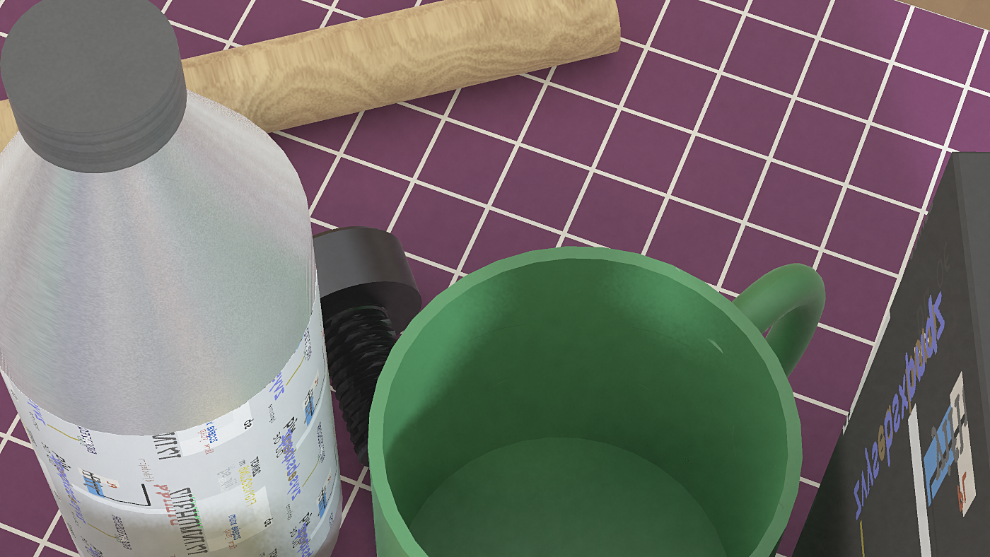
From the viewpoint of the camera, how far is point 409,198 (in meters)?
0.57

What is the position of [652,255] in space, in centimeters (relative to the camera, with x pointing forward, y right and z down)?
(56.7, 4.3, -0.6)

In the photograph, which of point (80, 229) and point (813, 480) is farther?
point (813, 480)

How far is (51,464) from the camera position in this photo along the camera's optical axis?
443mm

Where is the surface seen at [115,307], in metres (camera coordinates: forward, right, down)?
(0.380, -0.069, 0.005)

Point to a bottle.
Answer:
(159, 300)

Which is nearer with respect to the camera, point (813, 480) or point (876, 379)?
point (876, 379)

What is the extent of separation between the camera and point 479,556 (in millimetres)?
520

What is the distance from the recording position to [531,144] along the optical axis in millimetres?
583

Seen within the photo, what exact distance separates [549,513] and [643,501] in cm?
2.4

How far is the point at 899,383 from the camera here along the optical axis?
38.1 centimetres

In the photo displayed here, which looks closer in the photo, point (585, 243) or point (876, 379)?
point (876, 379)

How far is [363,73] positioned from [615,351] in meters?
0.12

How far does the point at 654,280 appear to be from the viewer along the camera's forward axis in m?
0.46

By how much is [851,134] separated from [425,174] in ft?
0.39

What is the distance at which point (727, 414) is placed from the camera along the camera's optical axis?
0.48m

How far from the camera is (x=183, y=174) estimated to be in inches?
14.70

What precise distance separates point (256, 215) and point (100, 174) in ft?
0.12
